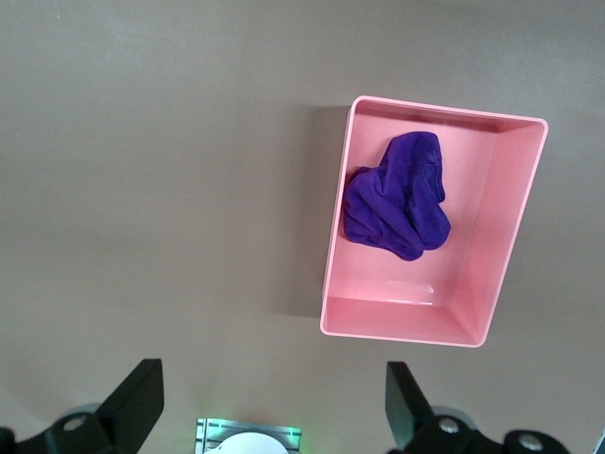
The depth of the spot at 23,145 is 21.6 in.
The image puts the spot at 470,75 at a depth of 20.9 in.
The depth of the spot at 41,169 is 22.0 in.
Comparing the spot at 168,167 with the spot at 205,421, the object at greater depth is the spot at 205,421.
